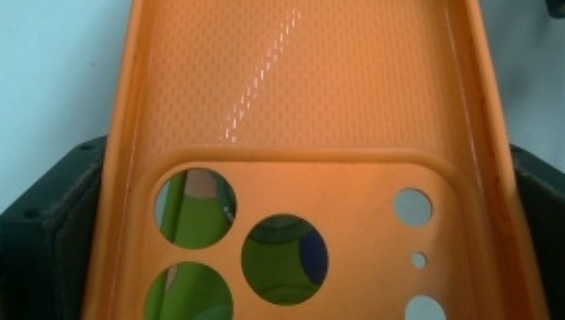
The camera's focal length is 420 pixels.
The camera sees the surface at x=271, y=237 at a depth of 0.151 meters.
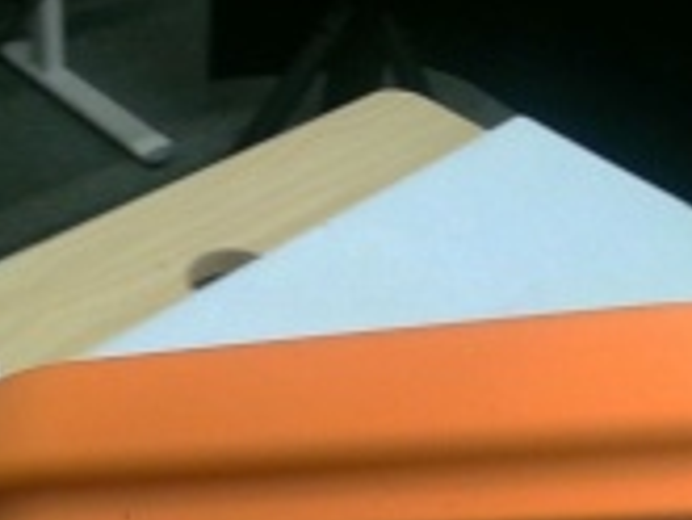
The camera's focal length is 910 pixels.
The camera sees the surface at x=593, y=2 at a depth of 1.387 meters.
